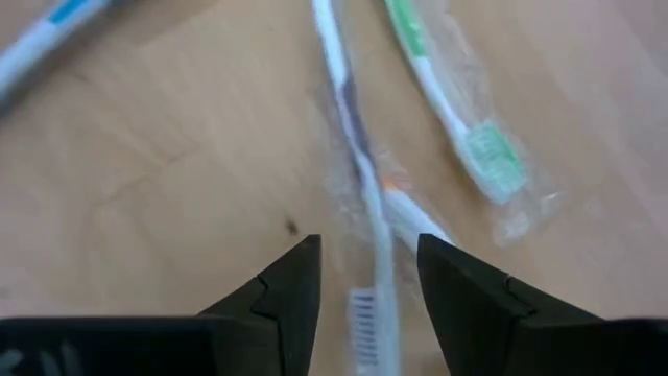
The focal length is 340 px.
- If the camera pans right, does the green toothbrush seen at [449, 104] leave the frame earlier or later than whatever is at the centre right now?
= later
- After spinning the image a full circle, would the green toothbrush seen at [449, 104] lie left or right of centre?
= right
